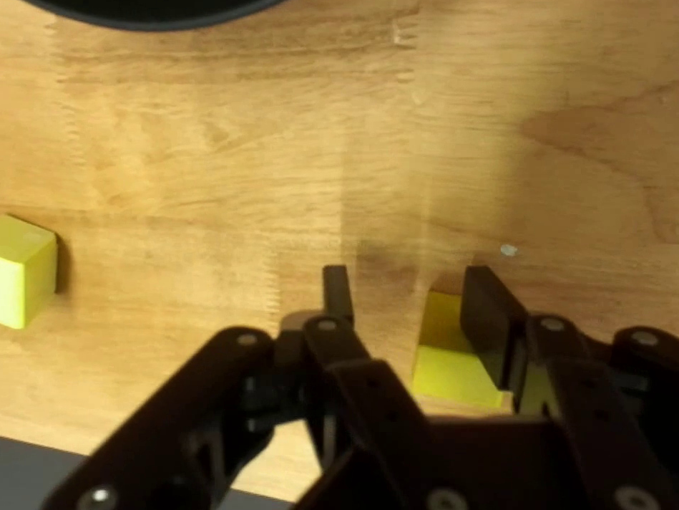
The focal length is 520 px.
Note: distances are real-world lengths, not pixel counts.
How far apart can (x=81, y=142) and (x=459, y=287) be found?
0.515 feet

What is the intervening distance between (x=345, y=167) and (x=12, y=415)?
24.6 cm

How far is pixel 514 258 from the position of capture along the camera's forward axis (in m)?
0.182

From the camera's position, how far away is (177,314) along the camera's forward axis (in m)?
0.229

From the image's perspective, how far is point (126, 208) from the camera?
0.213 meters

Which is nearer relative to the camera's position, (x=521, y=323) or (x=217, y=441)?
(x=217, y=441)

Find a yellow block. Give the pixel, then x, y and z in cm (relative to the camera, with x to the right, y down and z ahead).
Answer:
[458, 374], at (3.9, 3.9, 17.4)

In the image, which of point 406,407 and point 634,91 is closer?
point 406,407

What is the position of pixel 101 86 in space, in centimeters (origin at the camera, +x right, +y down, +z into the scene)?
(-8.9, -6.3, 19.3)

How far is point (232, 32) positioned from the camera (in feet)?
0.570

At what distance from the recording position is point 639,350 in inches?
4.64

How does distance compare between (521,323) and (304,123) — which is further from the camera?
(304,123)

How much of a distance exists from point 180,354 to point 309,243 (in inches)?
3.47

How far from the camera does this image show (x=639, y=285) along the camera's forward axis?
0.176 m

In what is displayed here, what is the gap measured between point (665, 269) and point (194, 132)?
6.53 inches

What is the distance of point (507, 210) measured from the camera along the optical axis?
0.176 m

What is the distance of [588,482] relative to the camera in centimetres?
7.3

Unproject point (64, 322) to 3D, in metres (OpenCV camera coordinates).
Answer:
(-0.133, 0.033, 0.248)
